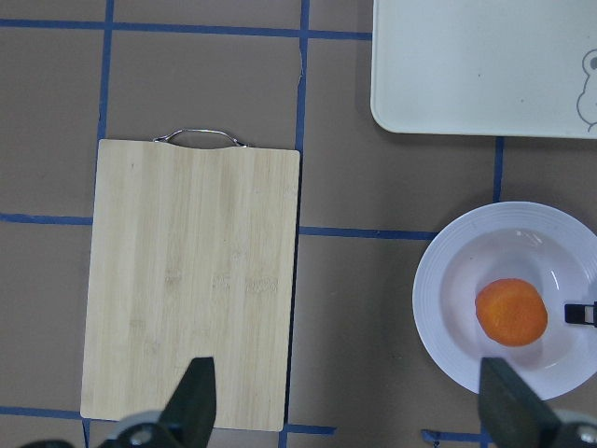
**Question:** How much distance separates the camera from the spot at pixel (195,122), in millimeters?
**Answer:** Approx. 528 mm

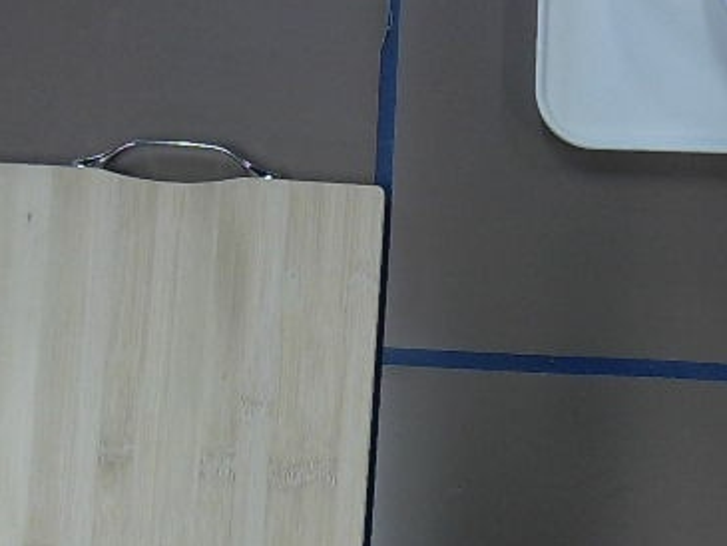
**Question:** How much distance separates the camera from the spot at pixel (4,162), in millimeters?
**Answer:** Approx. 541 mm

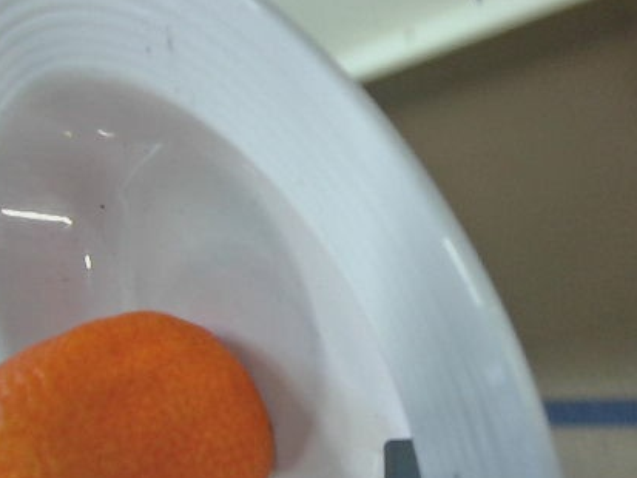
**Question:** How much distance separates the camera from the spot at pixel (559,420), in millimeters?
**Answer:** Approx. 238 mm

